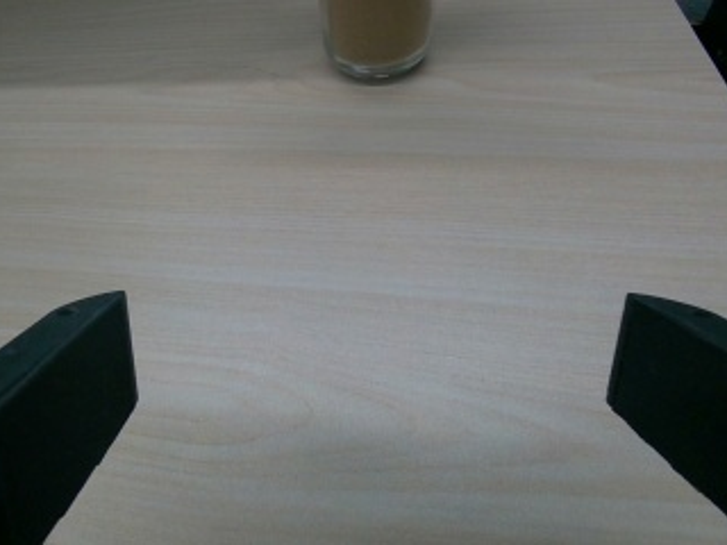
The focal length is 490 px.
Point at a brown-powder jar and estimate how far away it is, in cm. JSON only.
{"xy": [375, 28], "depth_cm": 22.7}
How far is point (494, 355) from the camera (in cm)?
14.8
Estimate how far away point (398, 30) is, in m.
0.23
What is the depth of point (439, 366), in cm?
14.7
